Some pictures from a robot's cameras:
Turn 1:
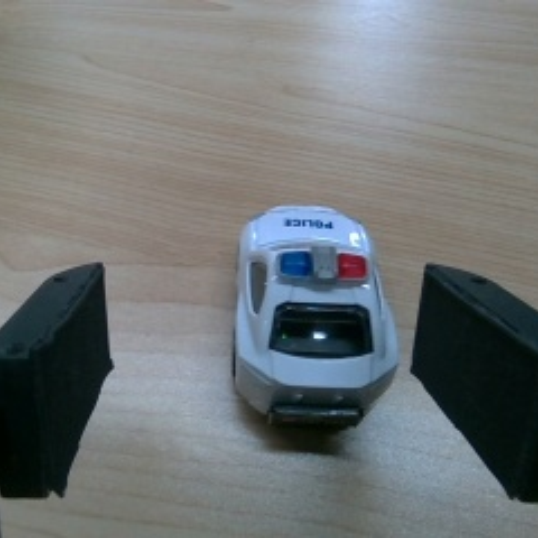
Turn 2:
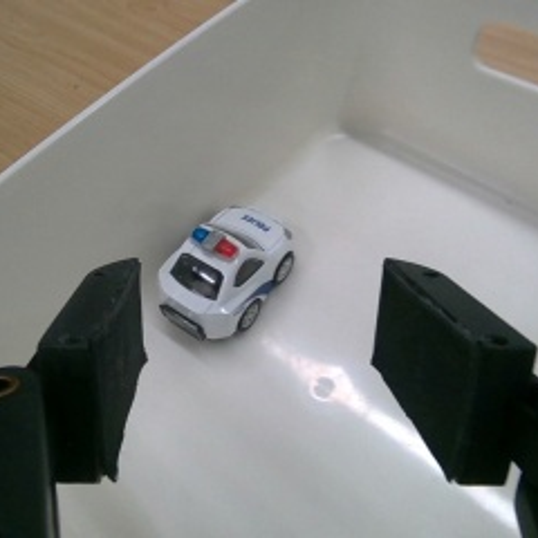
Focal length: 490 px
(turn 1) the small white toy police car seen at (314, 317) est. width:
0.037 metres
